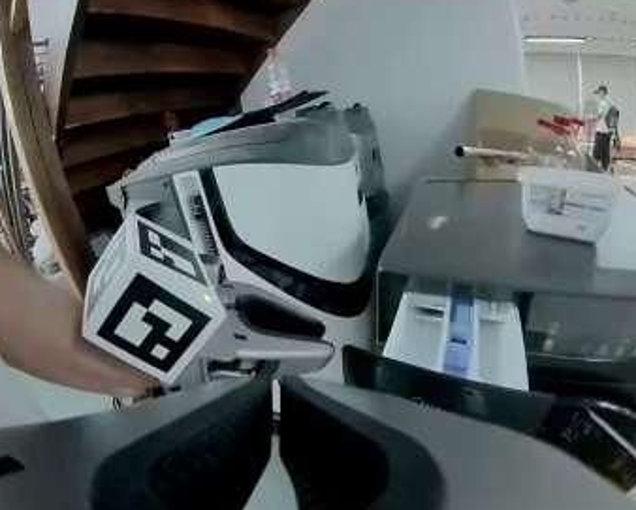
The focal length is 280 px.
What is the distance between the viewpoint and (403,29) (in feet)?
4.20

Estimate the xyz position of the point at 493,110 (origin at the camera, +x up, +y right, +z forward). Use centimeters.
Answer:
(73.6, 93.4, 128.8)

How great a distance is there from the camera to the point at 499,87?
4.215 feet

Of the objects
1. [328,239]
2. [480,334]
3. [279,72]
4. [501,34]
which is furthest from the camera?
[501,34]

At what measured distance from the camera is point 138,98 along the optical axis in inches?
46.43

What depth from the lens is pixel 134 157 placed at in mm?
1456

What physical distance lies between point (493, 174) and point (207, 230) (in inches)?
36.65

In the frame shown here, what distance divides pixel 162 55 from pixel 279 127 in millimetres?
1054

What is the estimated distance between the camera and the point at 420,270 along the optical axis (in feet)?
1.28

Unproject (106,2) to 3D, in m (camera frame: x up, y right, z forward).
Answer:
(0.857, -0.687, 0.595)

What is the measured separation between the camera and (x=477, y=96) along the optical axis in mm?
1321

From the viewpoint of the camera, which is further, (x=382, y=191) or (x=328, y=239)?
(x=382, y=191)

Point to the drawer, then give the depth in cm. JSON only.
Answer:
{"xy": [458, 328], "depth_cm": 36.4}

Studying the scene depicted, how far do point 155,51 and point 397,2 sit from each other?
4.200ft

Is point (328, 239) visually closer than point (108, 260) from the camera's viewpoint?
No

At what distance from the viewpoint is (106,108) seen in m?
1.03

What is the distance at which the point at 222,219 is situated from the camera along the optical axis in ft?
1.98

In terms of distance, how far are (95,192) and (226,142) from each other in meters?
1.32
